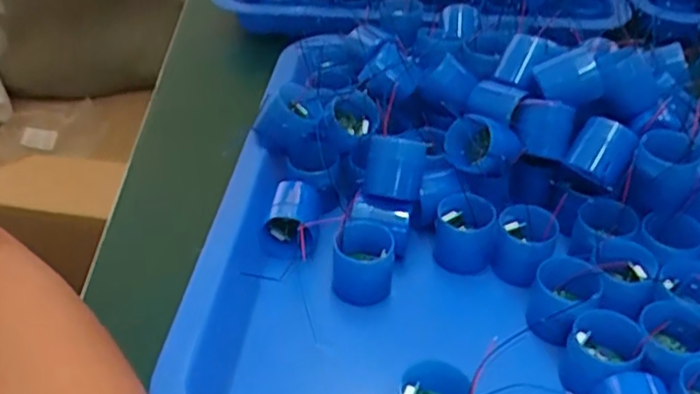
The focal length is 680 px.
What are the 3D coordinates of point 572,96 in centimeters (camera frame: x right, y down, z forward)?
(11.9, -5.4, 36.1)

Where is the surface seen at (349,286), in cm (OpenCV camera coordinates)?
(0.0, 4.4, 33.6)

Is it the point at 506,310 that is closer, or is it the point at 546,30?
the point at 506,310

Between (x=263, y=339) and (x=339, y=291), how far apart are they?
0.146 feet

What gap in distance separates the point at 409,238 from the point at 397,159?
47 mm

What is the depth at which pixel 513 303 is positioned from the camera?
338 millimetres

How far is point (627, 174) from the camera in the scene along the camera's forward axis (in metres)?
0.344

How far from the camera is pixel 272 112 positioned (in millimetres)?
374

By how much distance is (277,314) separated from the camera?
0.327 m

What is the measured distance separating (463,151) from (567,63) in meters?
0.072

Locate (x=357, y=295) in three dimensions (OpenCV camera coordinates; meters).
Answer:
(0.004, 0.049, 0.338)

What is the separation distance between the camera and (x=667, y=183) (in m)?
0.331

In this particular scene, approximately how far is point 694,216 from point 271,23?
1.120ft

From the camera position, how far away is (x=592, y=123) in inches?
14.18

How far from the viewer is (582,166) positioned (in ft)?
1.171

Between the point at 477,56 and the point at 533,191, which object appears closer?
the point at 533,191

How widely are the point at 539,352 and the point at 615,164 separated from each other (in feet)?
0.351

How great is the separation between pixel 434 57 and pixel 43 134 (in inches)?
55.30

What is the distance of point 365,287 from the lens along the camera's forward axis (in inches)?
13.24

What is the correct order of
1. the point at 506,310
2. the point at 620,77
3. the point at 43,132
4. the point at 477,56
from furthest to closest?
the point at 43,132 > the point at 477,56 > the point at 620,77 > the point at 506,310

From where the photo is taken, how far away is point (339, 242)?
331 millimetres

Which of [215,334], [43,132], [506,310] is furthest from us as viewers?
[43,132]

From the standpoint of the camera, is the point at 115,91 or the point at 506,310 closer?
the point at 506,310
